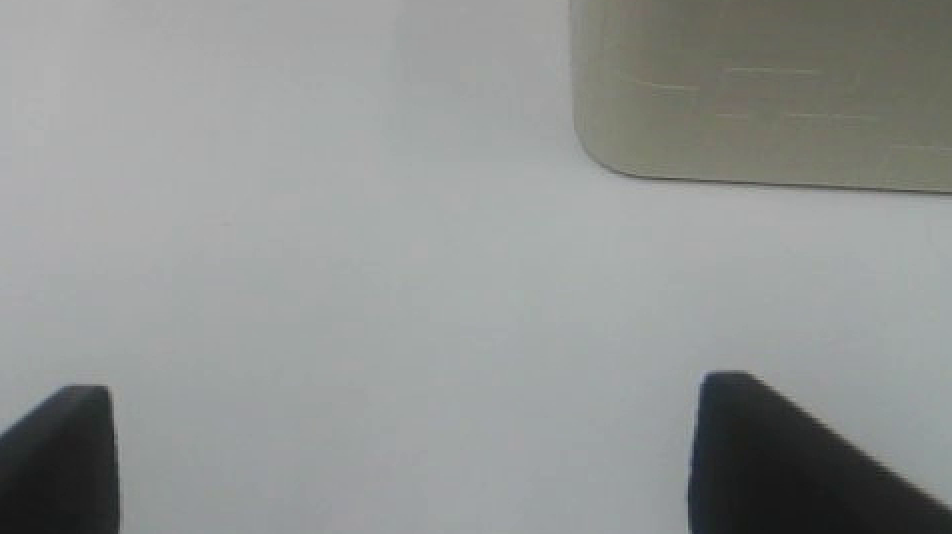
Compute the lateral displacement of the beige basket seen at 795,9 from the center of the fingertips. About 15.0 cm right.
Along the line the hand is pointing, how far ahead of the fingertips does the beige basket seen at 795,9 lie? Looks like 26.0 cm.
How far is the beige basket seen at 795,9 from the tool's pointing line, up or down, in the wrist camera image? Jog 0.4 cm up.
